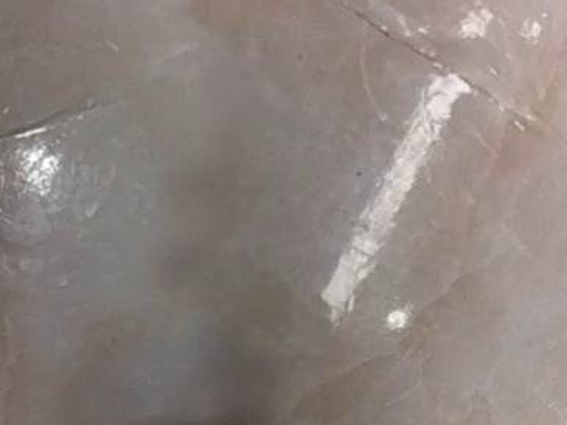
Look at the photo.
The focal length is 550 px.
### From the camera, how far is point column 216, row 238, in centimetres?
8.6

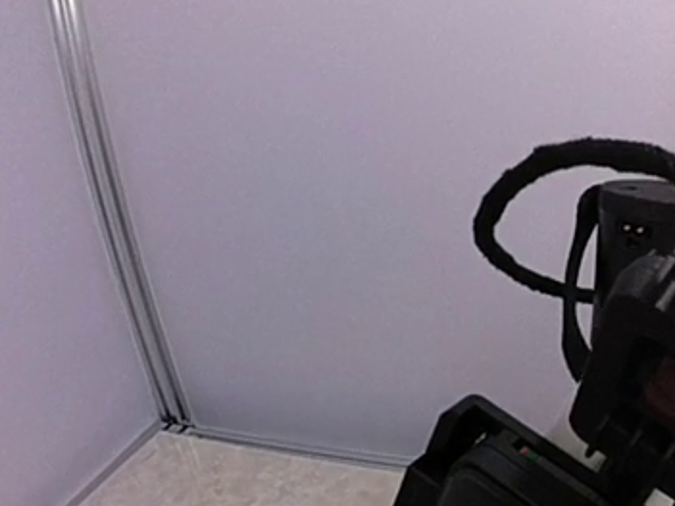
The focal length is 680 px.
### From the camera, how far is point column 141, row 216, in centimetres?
86.6

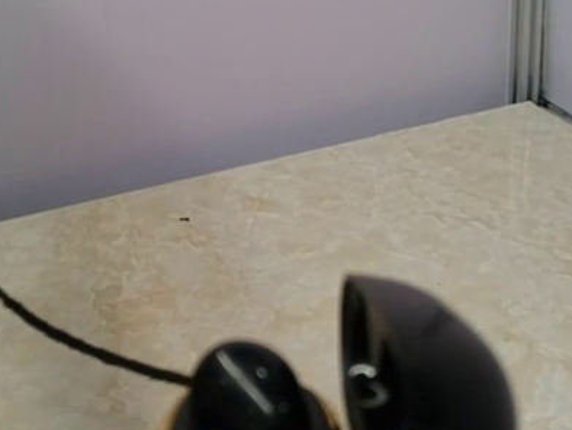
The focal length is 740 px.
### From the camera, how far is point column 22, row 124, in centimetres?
77.6

